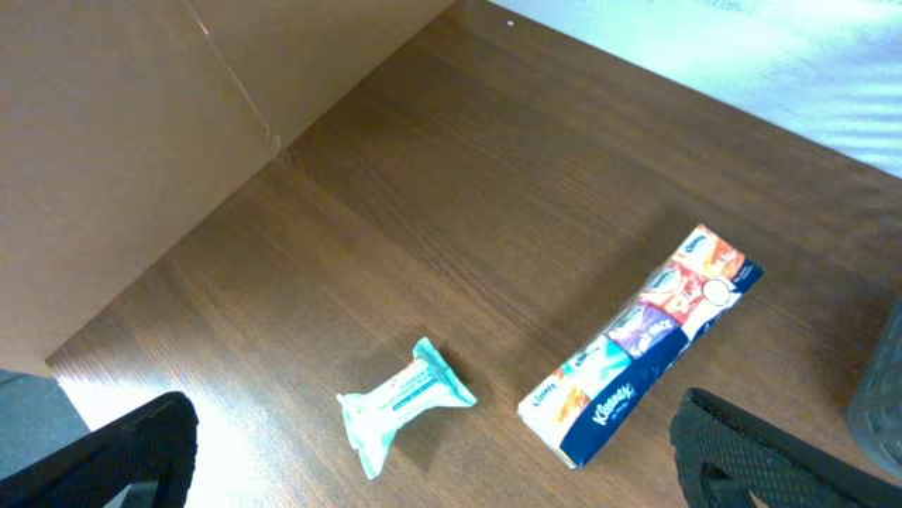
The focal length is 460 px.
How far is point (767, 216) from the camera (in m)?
0.524
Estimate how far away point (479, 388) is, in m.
0.476
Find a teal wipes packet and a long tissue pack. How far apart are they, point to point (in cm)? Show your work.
Teal wipes packet: at (424, 387), depth ≈ 43.7 cm
Long tissue pack: at (581, 402), depth ≈ 40.3 cm
Gap across the image ≈ 14.0 cm
Depth gap = 43.7 - 40.3 = 3.4 cm
Distance = sqrt(gap across the image^2 + depth gap^2) = sqrt(14.0^2 + 3.4^2) = 14.4 cm
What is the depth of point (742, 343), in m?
0.465
